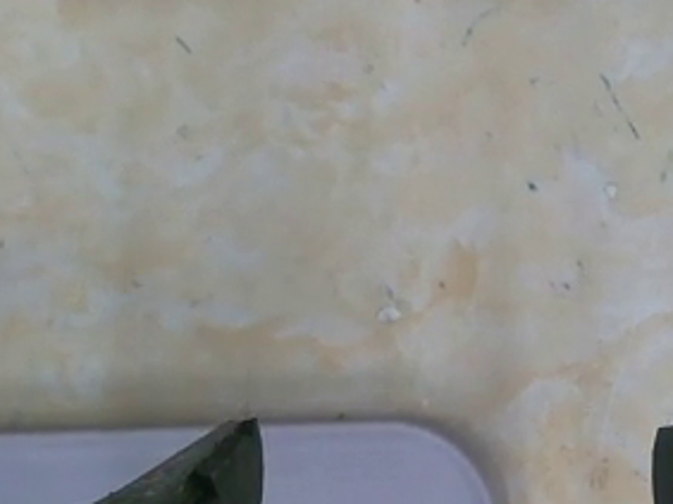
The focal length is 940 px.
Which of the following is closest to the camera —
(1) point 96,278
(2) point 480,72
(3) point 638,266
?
(3) point 638,266

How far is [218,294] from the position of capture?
32.9 cm

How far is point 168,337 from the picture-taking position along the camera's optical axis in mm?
331

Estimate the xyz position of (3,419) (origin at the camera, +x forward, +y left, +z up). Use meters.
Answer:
(0.343, 0.115, -0.059)

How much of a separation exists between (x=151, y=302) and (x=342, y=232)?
0.232ft

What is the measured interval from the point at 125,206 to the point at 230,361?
6.6 cm

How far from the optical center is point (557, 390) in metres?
0.295

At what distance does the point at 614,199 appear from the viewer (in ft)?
0.978

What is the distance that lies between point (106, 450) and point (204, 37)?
0.146 meters

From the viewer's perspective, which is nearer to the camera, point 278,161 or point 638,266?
point 638,266

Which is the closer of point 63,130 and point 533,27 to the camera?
point 533,27

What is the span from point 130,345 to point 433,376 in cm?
10.6

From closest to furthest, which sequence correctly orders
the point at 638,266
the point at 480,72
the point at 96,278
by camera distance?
the point at 638,266, the point at 480,72, the point at 96,278

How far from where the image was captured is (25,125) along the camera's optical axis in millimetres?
354

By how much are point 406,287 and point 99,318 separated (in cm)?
10.9

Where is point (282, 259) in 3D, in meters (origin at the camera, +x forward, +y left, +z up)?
(0.324, 0.017, -0.003)

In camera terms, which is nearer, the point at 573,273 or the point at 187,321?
the point at 573,273

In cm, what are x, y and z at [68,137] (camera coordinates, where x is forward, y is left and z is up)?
(34.9, 9.3, 3.9)

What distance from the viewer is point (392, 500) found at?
0.302 meters

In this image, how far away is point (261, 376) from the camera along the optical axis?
0.321m

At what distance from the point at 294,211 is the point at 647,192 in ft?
0.388

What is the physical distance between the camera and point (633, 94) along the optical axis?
301 millimetres

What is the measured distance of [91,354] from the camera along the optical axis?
338 mm
